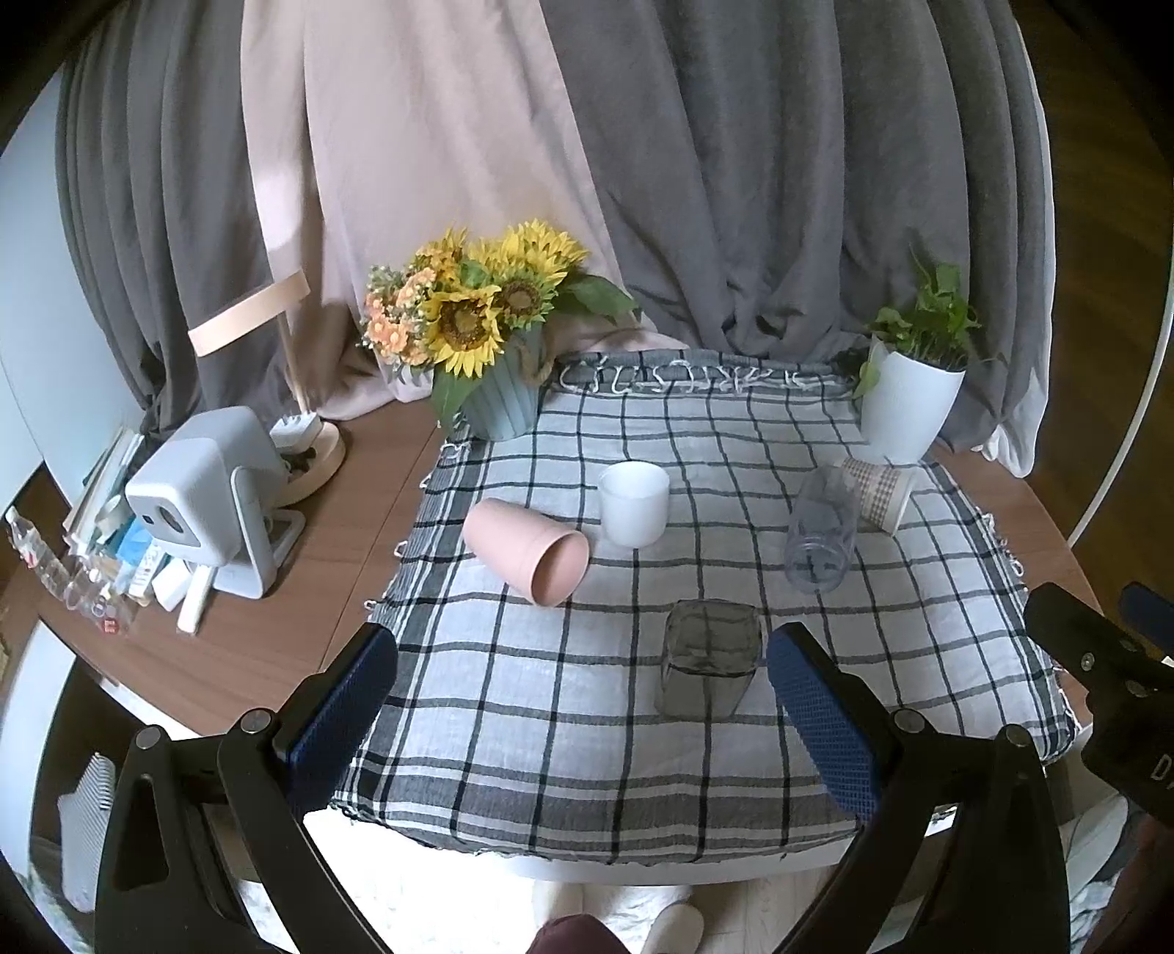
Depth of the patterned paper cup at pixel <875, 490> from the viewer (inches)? Estimated at 15.6in.
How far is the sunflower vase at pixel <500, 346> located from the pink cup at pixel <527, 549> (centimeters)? Estimated: 19.8cm.
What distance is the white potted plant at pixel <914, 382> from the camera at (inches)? I'd say 16.3in.
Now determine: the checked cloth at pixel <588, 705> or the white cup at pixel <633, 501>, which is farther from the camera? Looks like the white cup.
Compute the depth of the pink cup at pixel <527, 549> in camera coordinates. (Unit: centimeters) I'd say 36.0cm.
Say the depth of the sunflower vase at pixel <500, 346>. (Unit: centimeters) I'd say 41.2cm.
